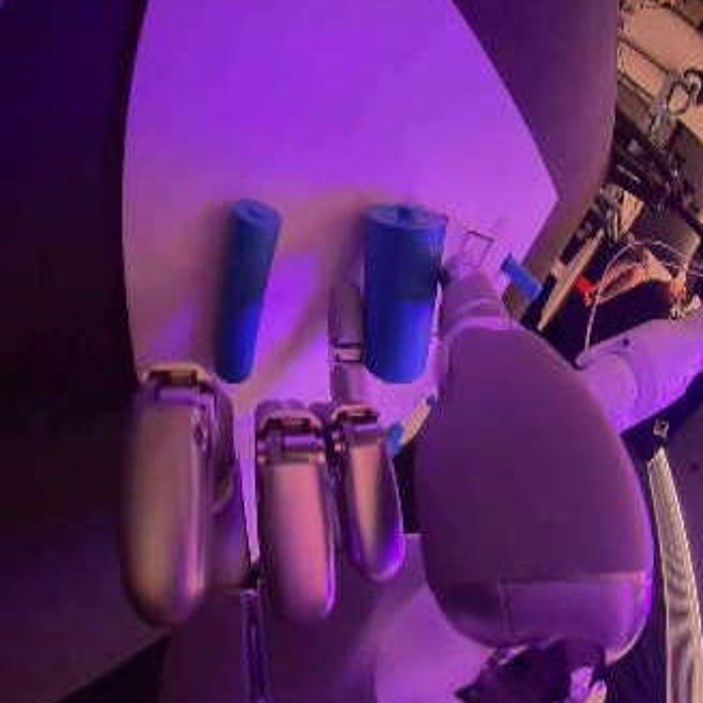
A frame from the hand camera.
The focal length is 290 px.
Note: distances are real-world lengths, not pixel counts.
how far is it pixel (x=549, y=211) to pixel (x=528, y=80)
Answer:
0.222 m.
does pixel (x=549, y=211) exceed 0.15 m in distance from the camera
Return a boolean.
Answer:
True
how far is pixel (x=328, y=101) from pixel (x=264, y=206) in real life
Answer:
0.033 m.
Please give distance of pixel (x=277, y=333) from pixel (x=309, y=200).
Answer:
0.048 m.
